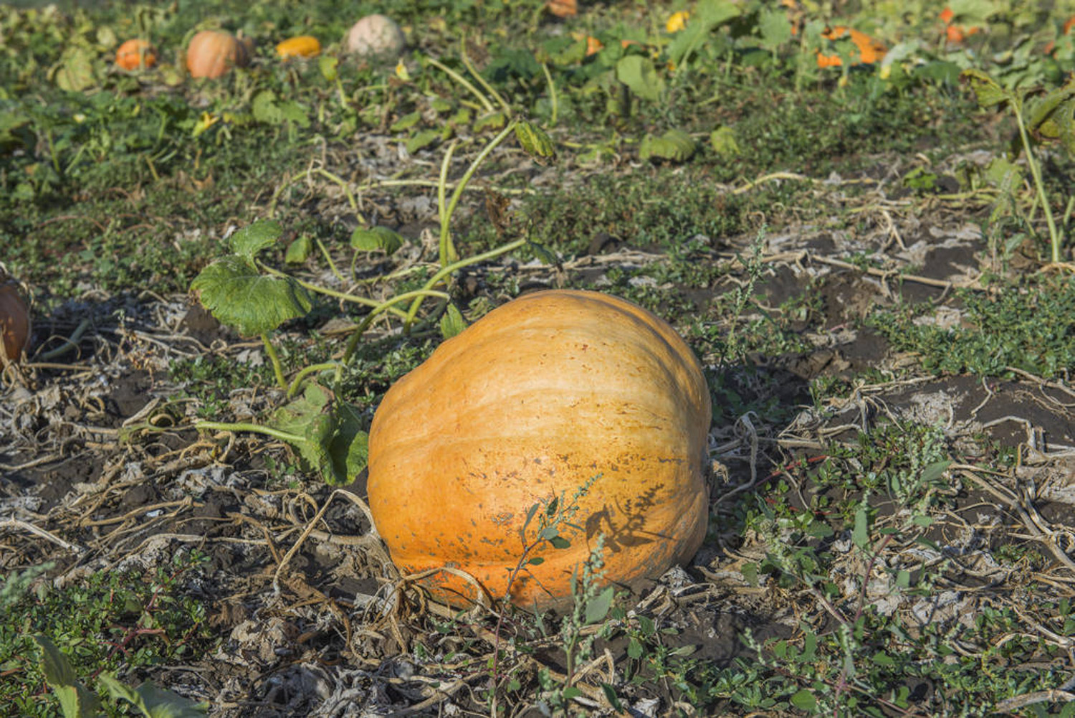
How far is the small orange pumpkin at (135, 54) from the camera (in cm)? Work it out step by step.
Opposite edges: (115, 54), (156, 54)
True size: about 37.6 cm
Size in the image = 156 - 115 = 41 px
Focal length: about 960 px
Distance from the camera = focal length * true size / size in the image = 960 * 37.6 / 41 = 880.4 cm
